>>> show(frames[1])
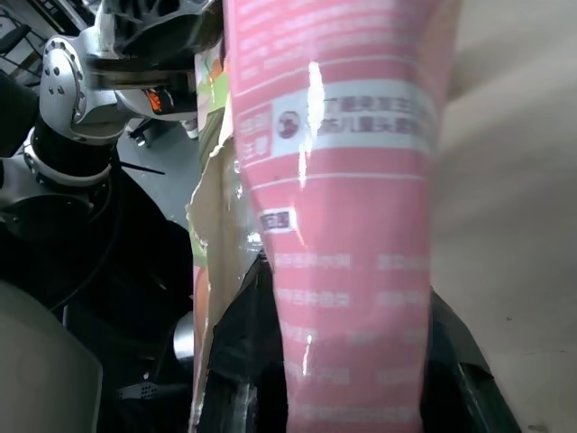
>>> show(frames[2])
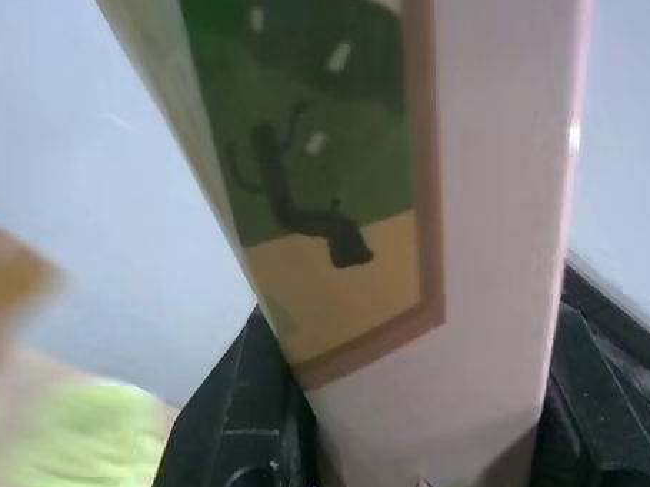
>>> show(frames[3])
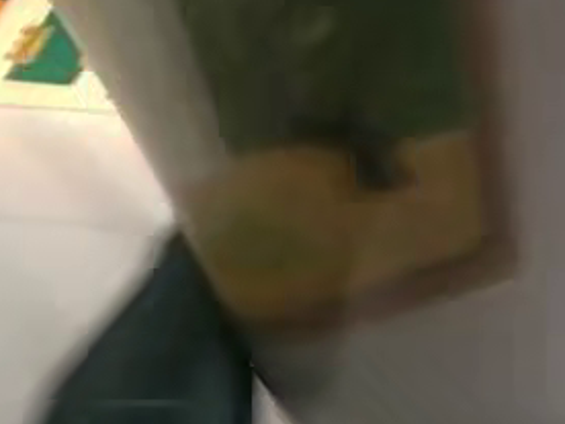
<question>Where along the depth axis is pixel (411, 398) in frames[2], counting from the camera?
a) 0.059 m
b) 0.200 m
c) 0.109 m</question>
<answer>a) 0.059 m</answer>
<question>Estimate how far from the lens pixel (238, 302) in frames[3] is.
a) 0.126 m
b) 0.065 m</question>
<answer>b) 0.065 m</answer>
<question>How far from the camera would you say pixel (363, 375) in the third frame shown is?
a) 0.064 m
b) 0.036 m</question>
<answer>a) 0.064 m</answer>
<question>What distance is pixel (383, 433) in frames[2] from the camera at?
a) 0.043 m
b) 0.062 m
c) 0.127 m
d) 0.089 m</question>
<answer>b) 0.062 m</answer>
